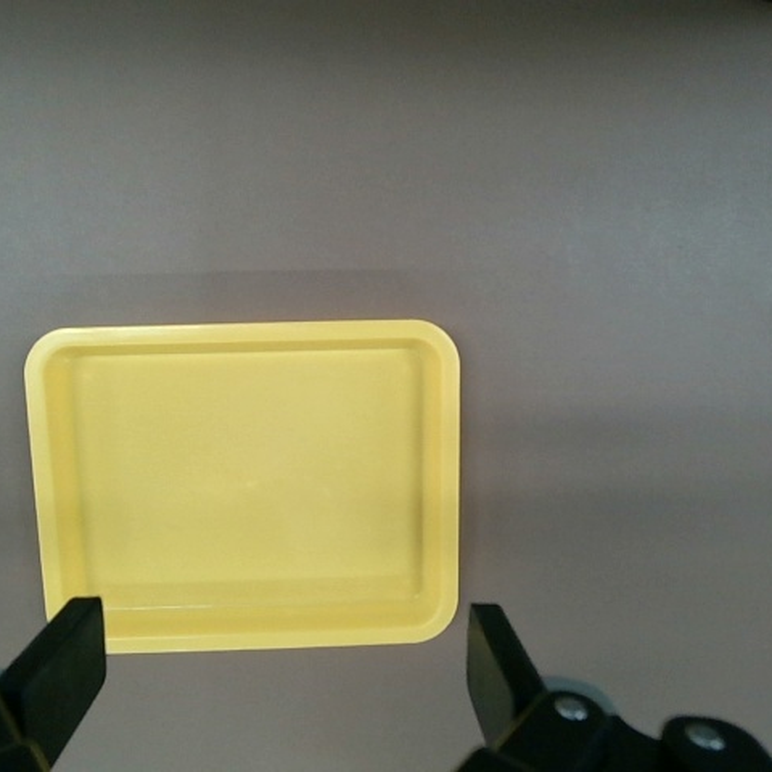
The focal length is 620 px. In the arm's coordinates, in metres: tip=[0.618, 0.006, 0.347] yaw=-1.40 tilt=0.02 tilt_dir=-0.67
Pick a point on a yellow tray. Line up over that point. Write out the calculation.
Yellow tray: at (245, 483)
Where the gripper would land: (308, 419)
Error right in the image: about -0.054 m
Error up in the image: about -0.052 m
Image right, in the arm's axes = (cos(yaw), sin(yaw)) = (cos(-1.40), sin(-1.40)) = (0.170, -0.985)
Image up, in the arm's axes = (-sin(yaw), cos(yaw)) = (0.985, 0.170)
Move = error right * image right + error up * image up = -0.054 * (0.170, -0.985) + (-0.052) * (0.985, 0.170) = (-0.060, 0.044) m
Goal = tip + move = (0.618, 0.006) + (-0.060, 0.044) = (0.558, 0.050) m
Distance to move = sqrt((-0.060)^2 + 0.044^2) = 0.074 m
Lined up already (within 0.02 m)? 0.074 >= 0.02, so no
